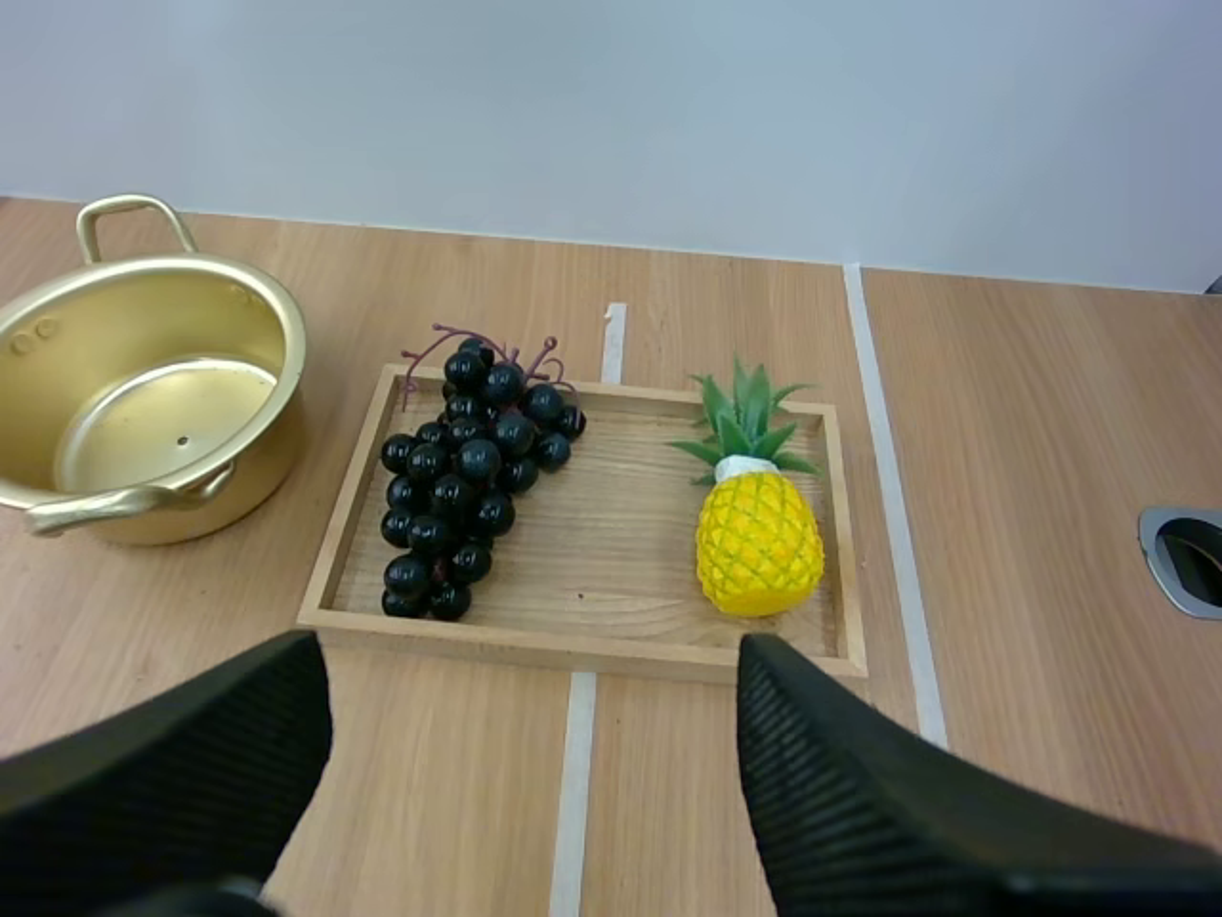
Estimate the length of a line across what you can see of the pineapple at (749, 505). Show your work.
Actual size ≈ 12.3 cm
Edges: (735, 373), (762, 616)
Apparent size = √((762 − 735)² + (616 − 373)²) = 244 px
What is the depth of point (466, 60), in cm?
42.7
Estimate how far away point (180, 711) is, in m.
0.08
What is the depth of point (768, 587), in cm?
32.4
